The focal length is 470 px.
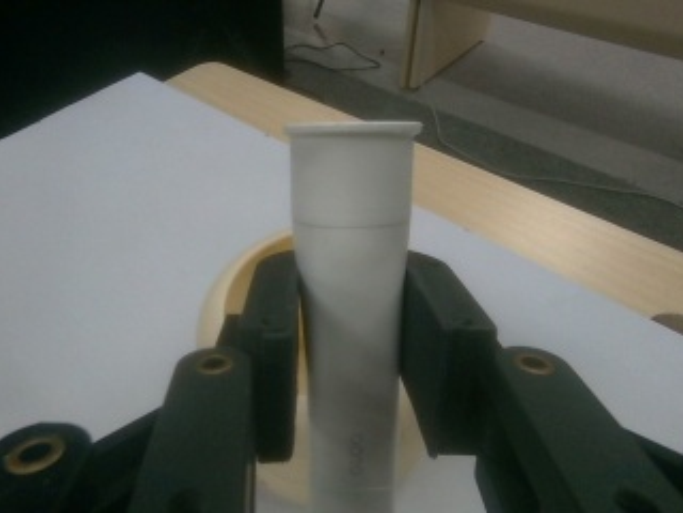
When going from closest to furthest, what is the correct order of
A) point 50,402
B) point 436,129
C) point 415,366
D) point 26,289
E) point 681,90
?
point 415,366 < point 50,402 < point 26,289 < point 436,129 < point 681,90

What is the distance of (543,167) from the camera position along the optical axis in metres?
1.591

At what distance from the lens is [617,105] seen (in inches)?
72.84

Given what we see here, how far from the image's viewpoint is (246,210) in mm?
361

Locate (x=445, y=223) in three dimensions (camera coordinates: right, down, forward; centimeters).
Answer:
(7.7, -2.5, 35.6)

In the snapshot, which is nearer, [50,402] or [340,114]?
[50,402]

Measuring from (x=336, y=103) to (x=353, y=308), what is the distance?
1866 millimetres

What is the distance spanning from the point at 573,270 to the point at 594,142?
156.7cm

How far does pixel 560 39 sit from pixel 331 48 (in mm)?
1061

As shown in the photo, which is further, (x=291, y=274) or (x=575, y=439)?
(x=291, y=274)

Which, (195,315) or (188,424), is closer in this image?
(188,424)

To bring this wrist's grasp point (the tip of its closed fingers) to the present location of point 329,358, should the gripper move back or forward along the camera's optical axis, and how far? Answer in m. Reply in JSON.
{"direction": "back", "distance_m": 0.029}

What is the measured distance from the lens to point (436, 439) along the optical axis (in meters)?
0.074

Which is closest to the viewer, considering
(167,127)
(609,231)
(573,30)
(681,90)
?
(609,231)

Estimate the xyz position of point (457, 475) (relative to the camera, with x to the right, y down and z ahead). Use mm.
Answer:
(58, 109, 236)

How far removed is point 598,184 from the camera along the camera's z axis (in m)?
1.541

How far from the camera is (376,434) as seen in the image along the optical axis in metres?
0.085

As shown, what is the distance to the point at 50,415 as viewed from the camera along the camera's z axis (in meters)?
0.246

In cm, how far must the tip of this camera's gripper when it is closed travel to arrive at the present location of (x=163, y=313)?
21.8

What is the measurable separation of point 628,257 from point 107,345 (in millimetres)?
377

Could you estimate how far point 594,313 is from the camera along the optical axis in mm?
305

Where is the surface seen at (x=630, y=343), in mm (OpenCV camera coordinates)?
(173, 52, 291)

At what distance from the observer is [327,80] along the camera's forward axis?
6.445 ft

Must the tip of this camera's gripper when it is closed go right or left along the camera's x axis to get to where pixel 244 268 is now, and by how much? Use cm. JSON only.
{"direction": "left", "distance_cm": 4.1}

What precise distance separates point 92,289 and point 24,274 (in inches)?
2.20

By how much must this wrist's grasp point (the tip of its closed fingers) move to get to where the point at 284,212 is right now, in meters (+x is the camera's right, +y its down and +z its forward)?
(-0.045, -0.041, 0.248)

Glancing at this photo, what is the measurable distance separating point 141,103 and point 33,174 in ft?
0.438
